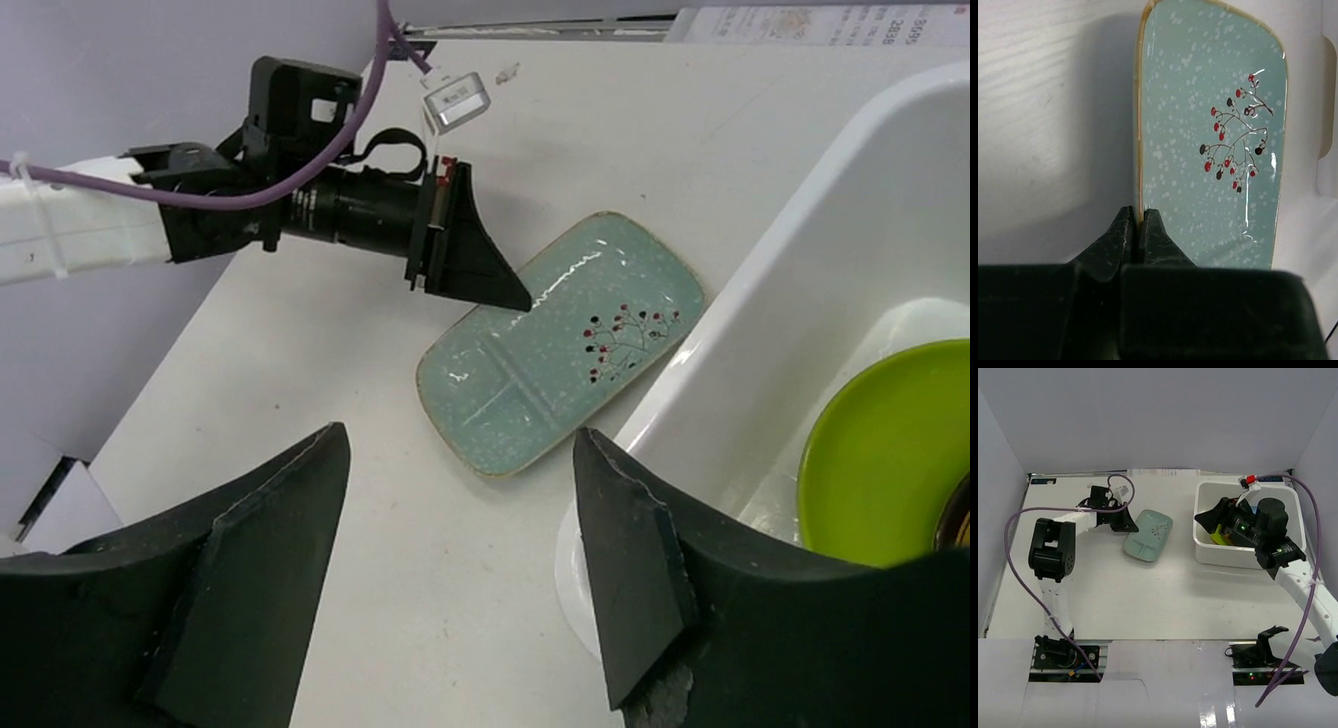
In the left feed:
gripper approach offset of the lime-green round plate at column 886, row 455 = 5.9 centimetres.
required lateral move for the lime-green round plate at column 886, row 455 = Right.
